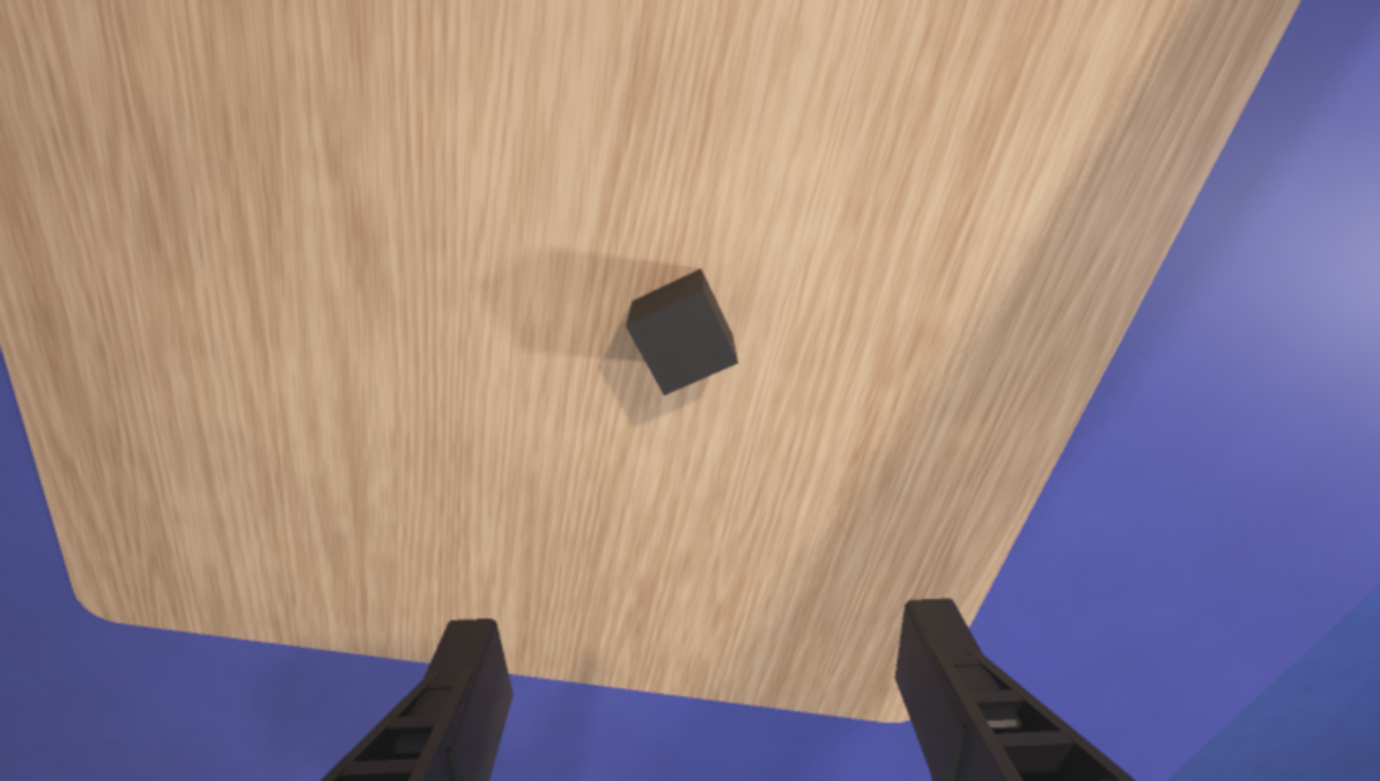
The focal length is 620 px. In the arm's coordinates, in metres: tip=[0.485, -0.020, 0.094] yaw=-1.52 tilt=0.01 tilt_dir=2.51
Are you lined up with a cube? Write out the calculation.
Cube: pixel (682, 332)
Going straight down, the gripper lands at: (692, 341)
Gap right in the image ≈ -0.003 m
Gap up in the image ≈ 0.003 m
Image right, in the arm's axes = (cos(yaw), sin(yaw)) = (cos(-1.52), sin(-1.52)) = (0.051, -0.999)
Image up, in the arm's axes = (-sin(yaw), cos(yaw)) = (0.999, 0.051)
Move = gap right × image right + gap up × image up = -0.003 × (0.051, -0.999) + 0.003 × (0.999, 0.051) = (0.003, 0.003) m
Goal = tip + move = (0.485, -0.020) + (0.003, 0.003) = (0.488, -0.017) m
Distance to move = √(0.003² + 0.003²) = 0.004 m
Lined up (within 0.02 m)? 0.004 < 0.02, so yes
